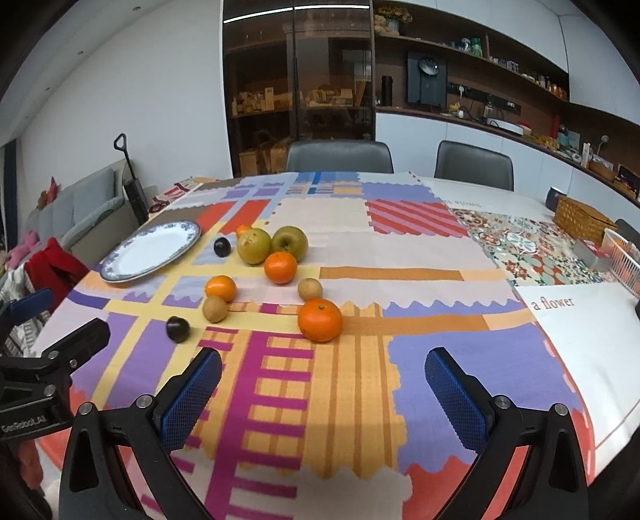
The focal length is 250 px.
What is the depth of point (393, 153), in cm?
115.0
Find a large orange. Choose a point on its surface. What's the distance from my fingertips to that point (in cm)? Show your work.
Where the fingertips would meet: pixel (326, 343), depth: about 12.9 cm
Large orange: pixel (319, 317), depth: about 21.5 cm
Forward = object depth - fingertip depth = 21.5 - 12.9 = 8.6 cm
Right of the fingertips: about -0.6 cm
Down from the fingertips: about 0.0 cm
Total distance = sqrt(forward^2 + right^2 + down^2) = sqrt(8.6^2 + (-0.6)^2 + 0.0^2) = 8.6 cm
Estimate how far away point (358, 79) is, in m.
1.05
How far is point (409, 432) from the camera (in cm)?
15.1
